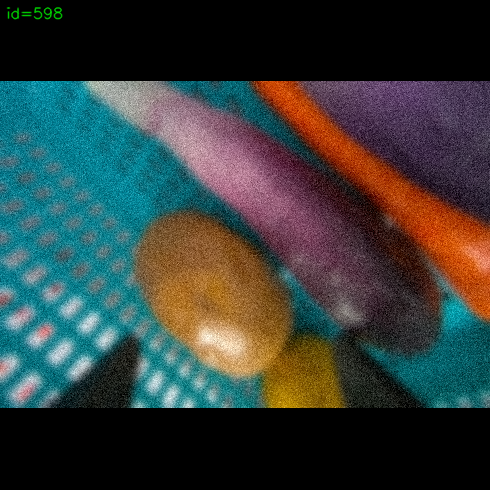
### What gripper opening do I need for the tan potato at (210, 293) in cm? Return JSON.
{"value_cm": 5.3}

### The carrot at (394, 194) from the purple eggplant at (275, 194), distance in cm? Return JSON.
{"value_cm": 4.0}

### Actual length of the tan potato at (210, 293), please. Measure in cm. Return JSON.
{"value_cm": 8.3}

